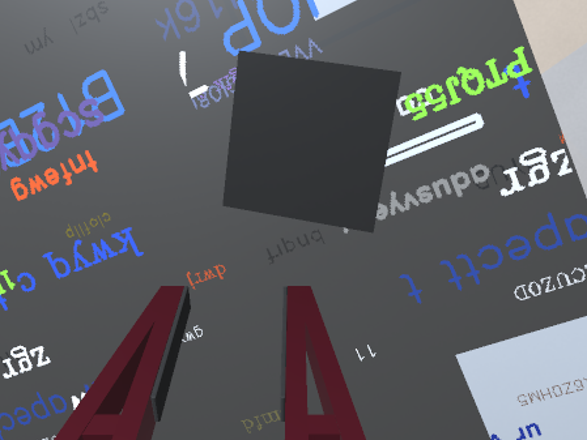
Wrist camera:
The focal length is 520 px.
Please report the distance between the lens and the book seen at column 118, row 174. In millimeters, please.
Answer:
126
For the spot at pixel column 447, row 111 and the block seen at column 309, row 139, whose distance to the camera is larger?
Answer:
spot at pixel column 447, row 111
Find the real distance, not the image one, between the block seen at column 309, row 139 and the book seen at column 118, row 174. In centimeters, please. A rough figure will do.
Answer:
6
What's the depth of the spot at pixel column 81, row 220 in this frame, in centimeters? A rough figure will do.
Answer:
13
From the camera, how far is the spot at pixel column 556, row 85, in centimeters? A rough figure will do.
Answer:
12
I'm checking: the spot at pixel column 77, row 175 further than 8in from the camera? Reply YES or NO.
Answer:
NO
